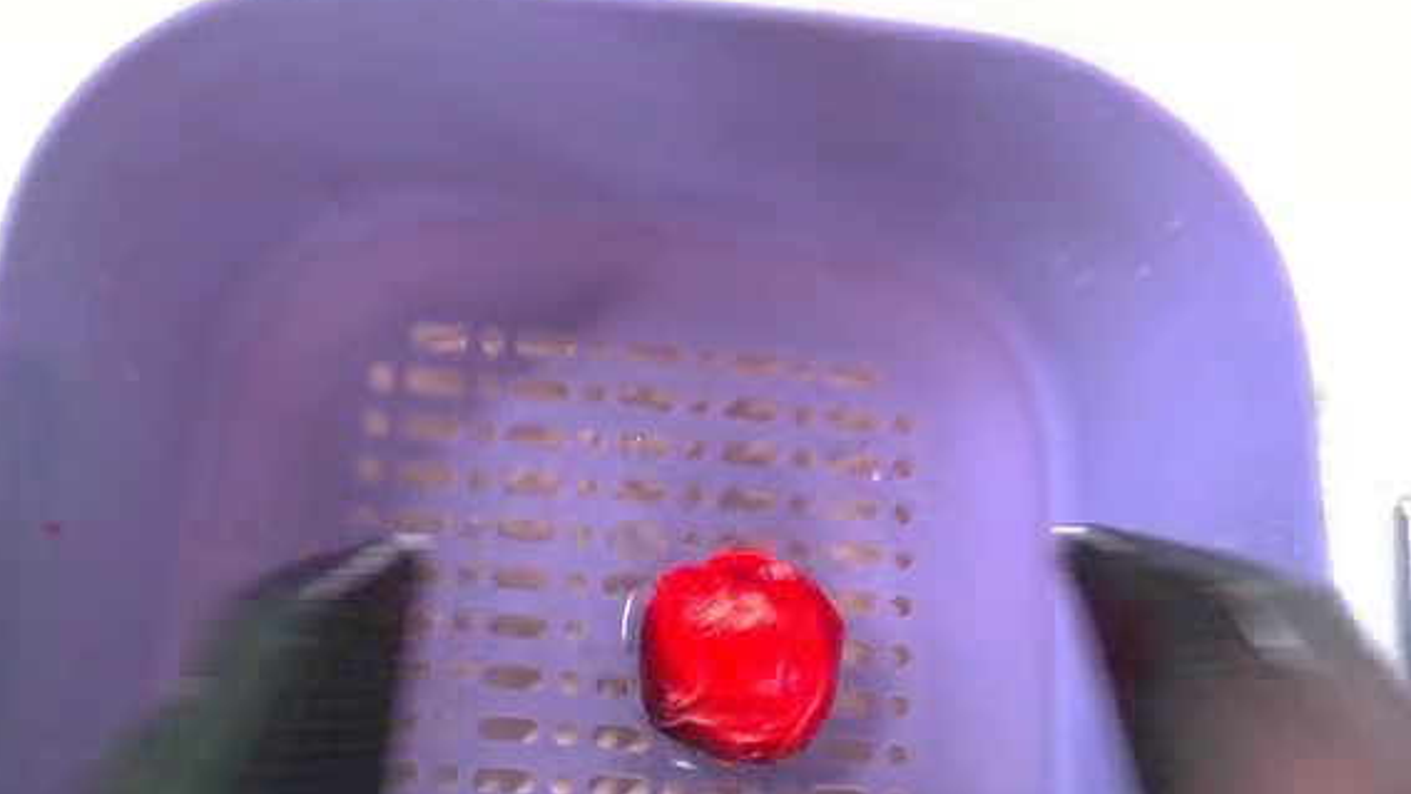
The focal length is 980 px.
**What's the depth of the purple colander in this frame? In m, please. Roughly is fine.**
0.15 m

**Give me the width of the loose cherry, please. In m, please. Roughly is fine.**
0.03 m

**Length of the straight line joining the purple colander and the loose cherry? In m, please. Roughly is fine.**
0.08 m

